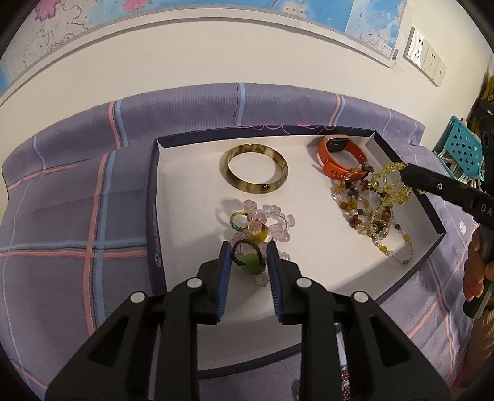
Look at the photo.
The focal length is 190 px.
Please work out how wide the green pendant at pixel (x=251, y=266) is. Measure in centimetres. Close to 1.3 cm.
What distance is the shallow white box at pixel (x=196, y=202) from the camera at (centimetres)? 15.4 cm.
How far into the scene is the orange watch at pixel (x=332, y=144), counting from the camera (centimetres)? About 20.4 cm from the camera.
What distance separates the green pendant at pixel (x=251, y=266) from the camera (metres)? The green pendant at pixel (x=251, y=266) sits about 0.116 m away.
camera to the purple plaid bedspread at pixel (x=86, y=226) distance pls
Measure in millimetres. It's roughly 122 mm from the lens.
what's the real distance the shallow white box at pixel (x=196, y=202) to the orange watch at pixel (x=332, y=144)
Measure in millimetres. It's about 166 mm.
